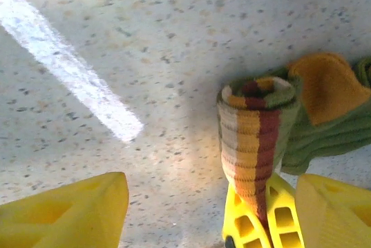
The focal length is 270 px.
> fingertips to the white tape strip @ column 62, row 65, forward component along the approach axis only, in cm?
Looks like 4.5 centimeters.
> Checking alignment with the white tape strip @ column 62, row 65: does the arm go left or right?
Left, that's it.
